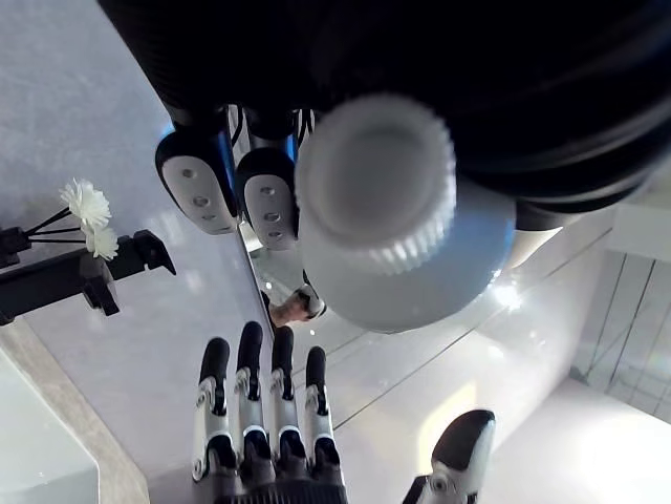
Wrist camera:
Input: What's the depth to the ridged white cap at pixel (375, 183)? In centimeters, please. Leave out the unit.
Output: 6.2
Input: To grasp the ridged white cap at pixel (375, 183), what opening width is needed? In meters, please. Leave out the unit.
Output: 0.033
